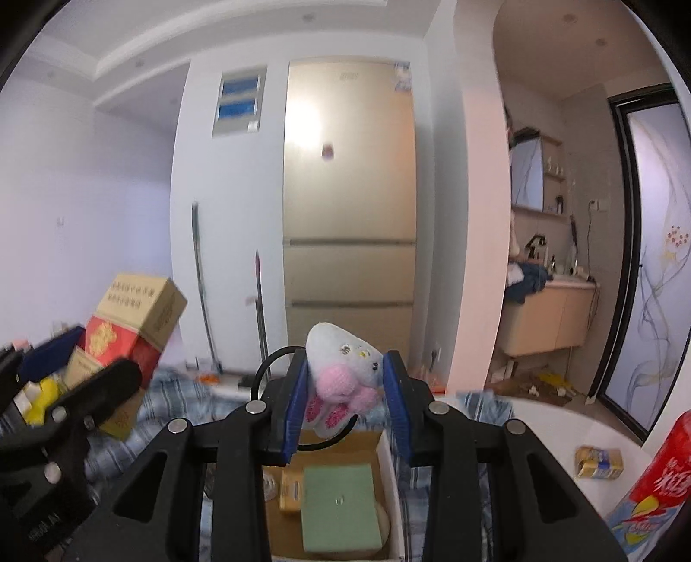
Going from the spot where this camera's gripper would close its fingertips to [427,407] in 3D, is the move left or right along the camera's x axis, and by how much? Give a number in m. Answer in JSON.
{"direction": "right", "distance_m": 0.026}

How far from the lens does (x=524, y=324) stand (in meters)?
1.143

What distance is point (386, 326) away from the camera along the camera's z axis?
1.069 metres

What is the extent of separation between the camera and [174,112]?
2.028m

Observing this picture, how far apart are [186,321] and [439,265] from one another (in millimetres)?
1691

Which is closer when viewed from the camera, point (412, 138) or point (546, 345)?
point (412, 138)

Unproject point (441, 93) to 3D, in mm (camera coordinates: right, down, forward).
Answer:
(556, -1117, 1139)

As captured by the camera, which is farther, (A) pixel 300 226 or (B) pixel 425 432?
(A) pixel 300 226

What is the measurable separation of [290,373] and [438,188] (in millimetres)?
1537

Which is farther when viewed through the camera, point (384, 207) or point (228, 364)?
point (228, 364)

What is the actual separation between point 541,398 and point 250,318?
2.047 metres

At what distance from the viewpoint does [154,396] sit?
1.098 feet

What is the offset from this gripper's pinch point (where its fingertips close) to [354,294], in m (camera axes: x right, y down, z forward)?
(0.040, -0.015, 0.916)

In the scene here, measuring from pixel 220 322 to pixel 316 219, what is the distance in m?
1.074

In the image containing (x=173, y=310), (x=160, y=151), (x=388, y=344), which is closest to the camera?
(x=173, y=310)

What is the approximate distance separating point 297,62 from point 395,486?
4.472ft

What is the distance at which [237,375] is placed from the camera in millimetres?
1716

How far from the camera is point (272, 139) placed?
4.475ft

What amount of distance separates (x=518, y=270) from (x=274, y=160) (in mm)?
1464

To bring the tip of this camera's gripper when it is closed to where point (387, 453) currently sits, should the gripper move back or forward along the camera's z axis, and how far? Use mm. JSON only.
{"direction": "forward", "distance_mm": 133}

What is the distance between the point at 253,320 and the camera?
1.615m

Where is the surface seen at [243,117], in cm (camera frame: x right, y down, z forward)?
(-63.1, -107.0, 132.2)

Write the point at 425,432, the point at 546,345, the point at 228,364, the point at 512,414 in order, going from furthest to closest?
the point at 228,364
the point at 546,345
the point at 512,414
the point at 425,432

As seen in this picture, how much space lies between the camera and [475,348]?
1194 millimetres

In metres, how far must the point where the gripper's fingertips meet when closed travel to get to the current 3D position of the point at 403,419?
0.056

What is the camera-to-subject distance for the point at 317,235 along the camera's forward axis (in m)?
0.998

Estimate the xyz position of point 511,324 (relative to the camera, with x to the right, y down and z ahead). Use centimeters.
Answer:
(87.8, 18.7, 118.3)
